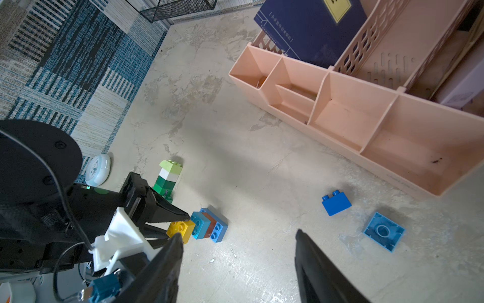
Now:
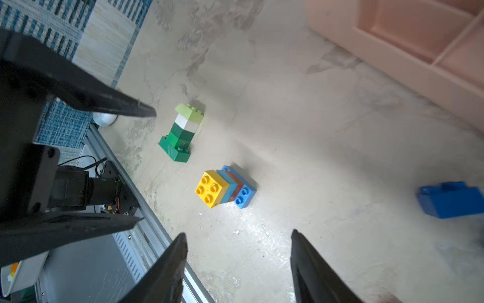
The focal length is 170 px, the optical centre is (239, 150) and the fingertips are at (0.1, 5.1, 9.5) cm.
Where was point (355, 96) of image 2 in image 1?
[281, 143]
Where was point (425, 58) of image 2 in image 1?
[304, 121]
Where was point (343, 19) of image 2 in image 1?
[261, 100]
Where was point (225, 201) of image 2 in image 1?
[202, 236]
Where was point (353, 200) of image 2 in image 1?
[288, 215]
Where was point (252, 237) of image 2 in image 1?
[224, 262]
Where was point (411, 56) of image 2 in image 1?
[297, 120]
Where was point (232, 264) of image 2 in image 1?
[210, 291]
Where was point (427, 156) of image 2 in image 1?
[324, 177]
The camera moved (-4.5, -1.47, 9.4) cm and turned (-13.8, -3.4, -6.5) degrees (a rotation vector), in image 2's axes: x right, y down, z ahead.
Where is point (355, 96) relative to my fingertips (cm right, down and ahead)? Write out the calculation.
In image 1: (281, 143)
Lens distortion: small
Without the rotation = (281, 143) rotated by (13.8, 3.4, 6.5) degrees = (297, 106)
Parallax in x = 297 - 355 = -58 px
Pixels from centre = 297 - 239 = 58 px
Depth = (focal length · move right - pixels from centre · move ahead) / parallax = (170 · (-4.5) - 58 · 9.4) / (-58) = (-765 - 545.2) / (-58) = -1310.2 / (-58) = 22.6 cm
Right of the camera ≈ 15.5 cm
Down from the camera ≈ -6.7 cm
From the fingertips = (right, down, depth) - fingertips = (15.5, -6.7, 22.6) - (0.1, 5.1, 9.5) = (15.4, -11.8, 13.1) cm
Between the fingers? no
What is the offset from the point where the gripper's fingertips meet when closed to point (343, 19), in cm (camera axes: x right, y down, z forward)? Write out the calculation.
In image 1: (261, 100)
Lens distortion: small
Without the rotation = (261, 100) rotated by (13.8, 3.4, 6.5) degrees = (283, 54)
Parallax in x = 283 - 343 = -60 px
Pixels from centre = 283 - 239 = 44 px
Depth = (focal length · move right - pixels from centre · move ahead) / parallax = (170 · (-4.5) - 44 · 9.4) / (-60) = (-765 - 413.6) / (-60) = -1178.6 / (-60) = 19.6 cm
Right of the camera ≈ 12.0 cm
Down from the camera ≈ -14.1 cm
From the fingertips = (right, down, depth) - fingertips = (12.0, -14.1, 19.6) - (0.1, 5.1, 9.5) = (11.9, -19.2, 10.1) cm
Between the fingers? no
